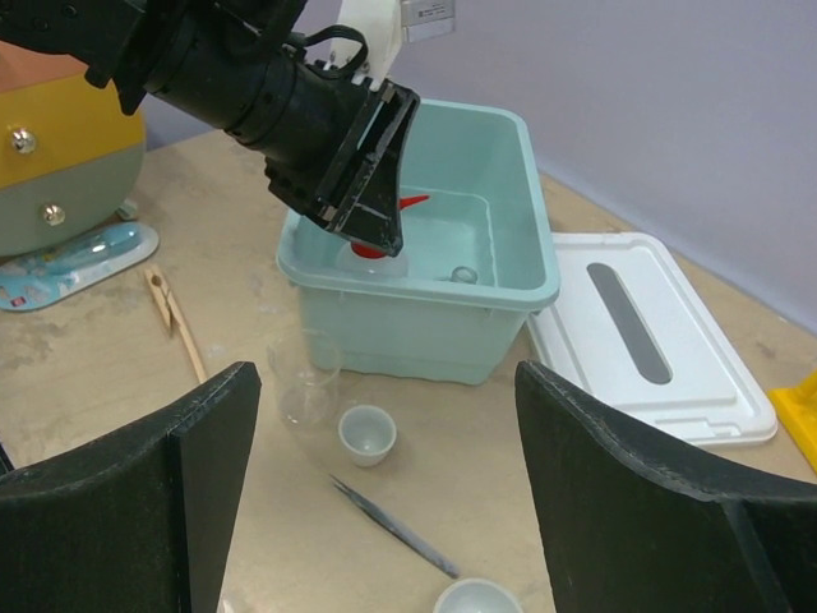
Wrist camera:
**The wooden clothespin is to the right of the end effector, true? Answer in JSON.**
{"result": false}

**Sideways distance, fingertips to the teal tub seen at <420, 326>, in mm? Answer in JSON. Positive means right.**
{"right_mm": 24}

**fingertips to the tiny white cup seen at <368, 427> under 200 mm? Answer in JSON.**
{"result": false}

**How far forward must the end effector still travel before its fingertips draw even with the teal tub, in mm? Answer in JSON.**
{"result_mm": 187}

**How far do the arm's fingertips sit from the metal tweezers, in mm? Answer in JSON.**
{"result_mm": 311}

